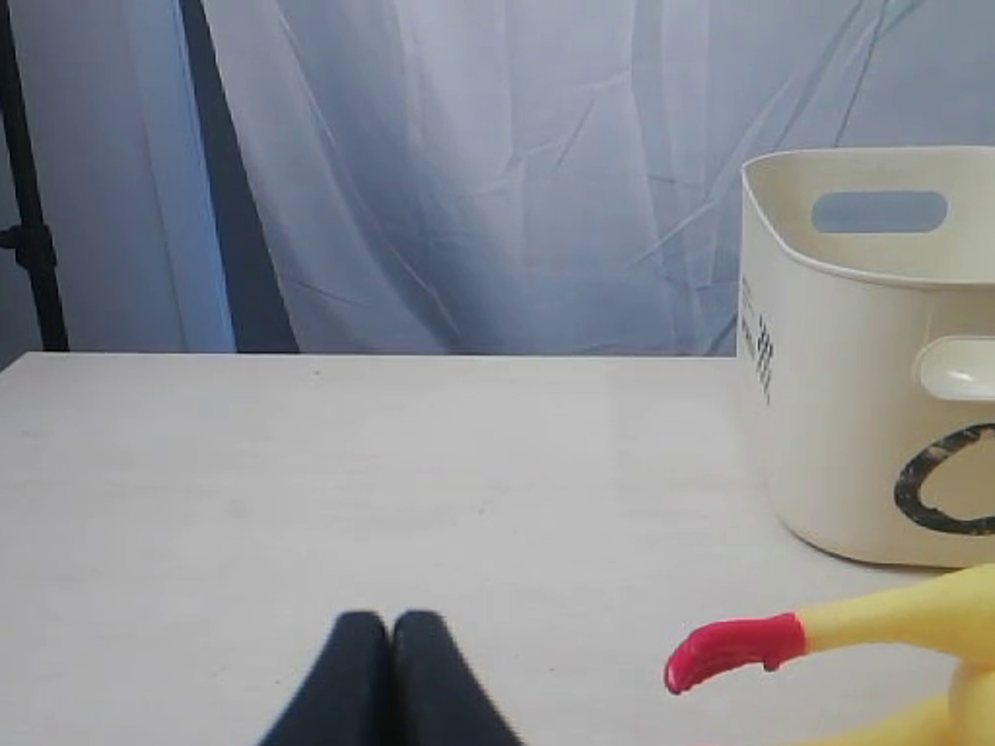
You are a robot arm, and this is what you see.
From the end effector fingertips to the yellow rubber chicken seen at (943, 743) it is 11.0 in.
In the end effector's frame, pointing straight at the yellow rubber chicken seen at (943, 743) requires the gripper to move down.
